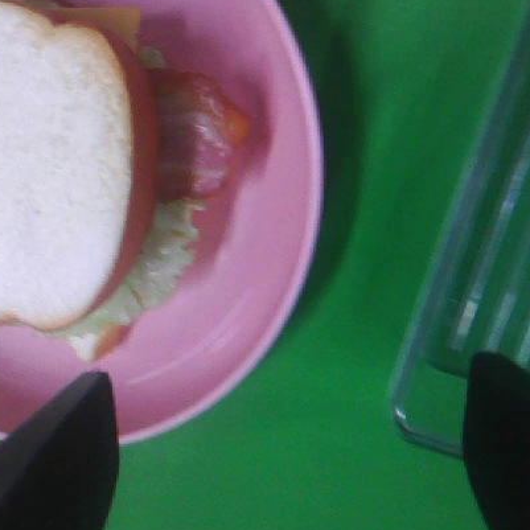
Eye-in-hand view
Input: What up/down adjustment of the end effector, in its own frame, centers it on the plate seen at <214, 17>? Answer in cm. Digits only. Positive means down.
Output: -6.2
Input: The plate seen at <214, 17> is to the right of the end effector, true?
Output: No.
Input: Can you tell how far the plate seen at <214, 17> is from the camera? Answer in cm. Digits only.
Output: 23.1
